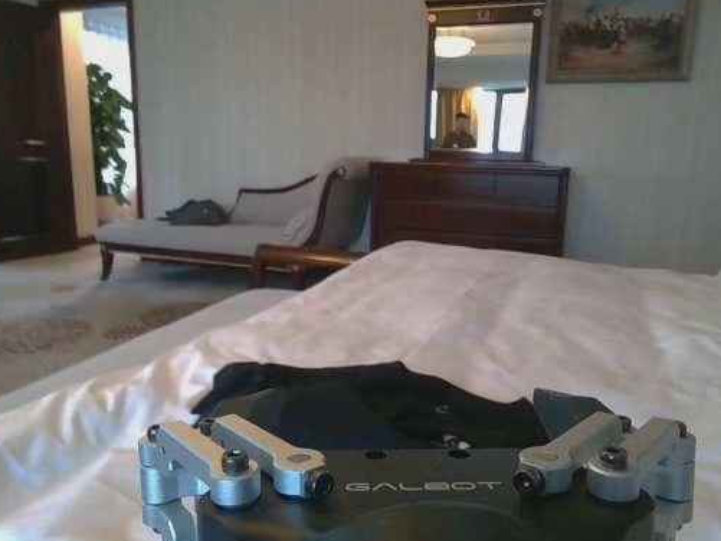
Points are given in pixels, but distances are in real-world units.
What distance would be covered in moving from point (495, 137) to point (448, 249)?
1895mm

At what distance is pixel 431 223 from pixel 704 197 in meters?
1.533

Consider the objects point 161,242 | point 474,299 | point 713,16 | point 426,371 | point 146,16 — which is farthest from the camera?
point 146,16

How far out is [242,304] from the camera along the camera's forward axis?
1.795 metres

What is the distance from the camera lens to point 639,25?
10.038 ft

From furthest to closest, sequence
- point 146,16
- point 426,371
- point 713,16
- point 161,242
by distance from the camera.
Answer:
point 146,16 > point 161,242 > point 713,16 > point 426,371

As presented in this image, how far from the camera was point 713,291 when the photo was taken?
1374 mm

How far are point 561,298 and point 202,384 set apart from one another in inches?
31.20

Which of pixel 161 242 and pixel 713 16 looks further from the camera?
pixel 161 242

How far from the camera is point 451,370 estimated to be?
83.6cm

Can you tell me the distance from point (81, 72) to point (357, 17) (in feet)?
7.954

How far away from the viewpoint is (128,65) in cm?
419.2

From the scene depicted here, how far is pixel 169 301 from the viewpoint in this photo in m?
3.314

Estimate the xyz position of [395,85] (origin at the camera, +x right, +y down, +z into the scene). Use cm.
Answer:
(21.7, -116.6, 356.8)

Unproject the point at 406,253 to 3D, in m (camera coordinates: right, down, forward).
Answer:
(0.139, -0.051, 1.715)

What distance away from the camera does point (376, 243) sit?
338.1 centimetres

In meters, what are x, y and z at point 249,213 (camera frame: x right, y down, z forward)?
(-0.770, -0.397, 3.970)

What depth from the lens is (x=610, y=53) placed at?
3135 millimetres

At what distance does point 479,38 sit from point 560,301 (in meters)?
2.592

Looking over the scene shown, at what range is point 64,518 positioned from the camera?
45.7cm

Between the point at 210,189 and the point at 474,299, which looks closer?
the point at 474,299

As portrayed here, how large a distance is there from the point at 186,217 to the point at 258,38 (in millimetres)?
1303
